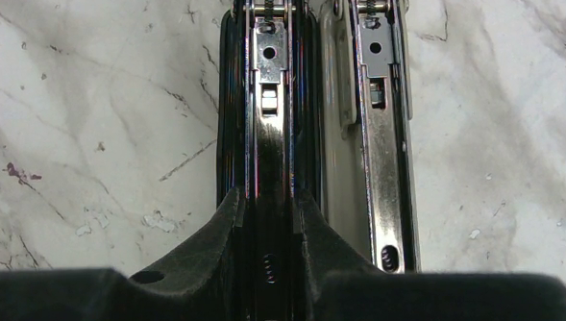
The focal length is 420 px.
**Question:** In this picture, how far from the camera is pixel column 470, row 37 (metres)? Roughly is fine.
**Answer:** The depth is 0.17 metres.

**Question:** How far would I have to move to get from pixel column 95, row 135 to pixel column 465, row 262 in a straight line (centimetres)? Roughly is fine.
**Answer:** Somewhere around 16 centimetres.

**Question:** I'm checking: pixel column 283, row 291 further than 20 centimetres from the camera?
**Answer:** No

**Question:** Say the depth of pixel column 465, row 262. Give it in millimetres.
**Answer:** Looks like 166 millimetres.

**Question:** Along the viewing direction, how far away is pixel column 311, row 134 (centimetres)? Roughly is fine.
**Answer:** It's 15 centimetres away.

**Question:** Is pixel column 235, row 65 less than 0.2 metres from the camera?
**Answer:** Yes

